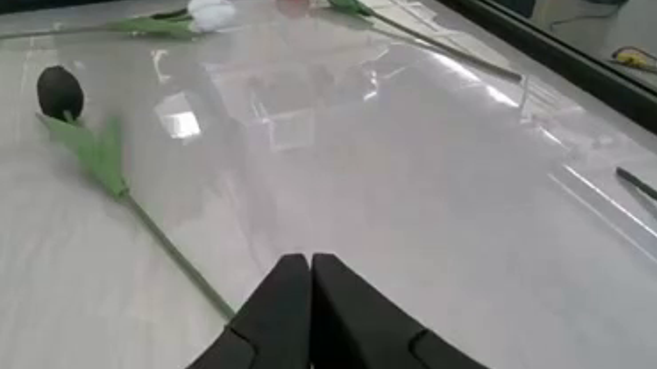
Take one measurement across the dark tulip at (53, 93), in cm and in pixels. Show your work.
Actual span ≈ 3.2 cm
Edge pixels: (38, 93), (82, 93)
Apparent span = 82 - 38 = 44 px
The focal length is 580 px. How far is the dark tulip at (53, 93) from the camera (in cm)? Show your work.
Distance = focal length · actual span / apparent span = 580 · 3.2 / 44 = 42.2 cm
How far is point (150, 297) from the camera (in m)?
0.283
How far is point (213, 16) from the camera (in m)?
0.556
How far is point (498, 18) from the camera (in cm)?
53.8
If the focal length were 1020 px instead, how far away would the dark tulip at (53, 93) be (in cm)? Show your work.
Distance = focal length · actual span / apparent span = 1020 · 3.2 / 44 = 74.2 cm
